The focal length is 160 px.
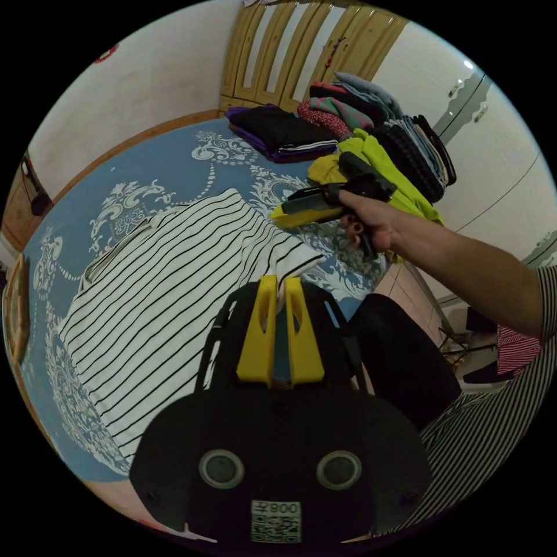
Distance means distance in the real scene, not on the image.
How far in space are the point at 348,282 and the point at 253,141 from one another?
700 mm

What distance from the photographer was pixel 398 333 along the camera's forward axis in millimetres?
352

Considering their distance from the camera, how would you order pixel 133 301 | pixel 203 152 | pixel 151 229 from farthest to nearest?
pixel 203 152
pixel 151 229
pixel 133 301

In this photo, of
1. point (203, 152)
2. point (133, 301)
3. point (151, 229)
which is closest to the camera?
point (133, 301)

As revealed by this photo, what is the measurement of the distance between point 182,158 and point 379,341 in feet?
3.110

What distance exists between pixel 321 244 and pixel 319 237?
0.027m

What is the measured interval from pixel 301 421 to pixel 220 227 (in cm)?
44.1

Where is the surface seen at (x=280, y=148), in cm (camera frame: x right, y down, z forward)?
(0.2, -53.1, 51.6)

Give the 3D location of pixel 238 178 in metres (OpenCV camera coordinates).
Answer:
(-0.148, -0.375, 0.502)

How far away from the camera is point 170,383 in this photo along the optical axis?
0.257 m

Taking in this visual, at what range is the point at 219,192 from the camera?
1.527 feet

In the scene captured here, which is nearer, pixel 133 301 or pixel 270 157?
pixel 133 301

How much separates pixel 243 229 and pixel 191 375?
14.67 inches

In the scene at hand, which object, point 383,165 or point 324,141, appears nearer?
point 383,165

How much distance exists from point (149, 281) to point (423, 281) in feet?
7.463

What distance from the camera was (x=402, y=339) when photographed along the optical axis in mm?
339

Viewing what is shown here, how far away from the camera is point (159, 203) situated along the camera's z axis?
40.7 cm

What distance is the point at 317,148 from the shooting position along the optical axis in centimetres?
56.2

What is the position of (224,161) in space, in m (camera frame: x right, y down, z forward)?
(-0.219, -0.486, 0.523)

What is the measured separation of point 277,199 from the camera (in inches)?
19.69

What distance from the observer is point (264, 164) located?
55.6cm

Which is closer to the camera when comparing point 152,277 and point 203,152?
point 152,277

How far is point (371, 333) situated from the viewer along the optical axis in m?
0.382
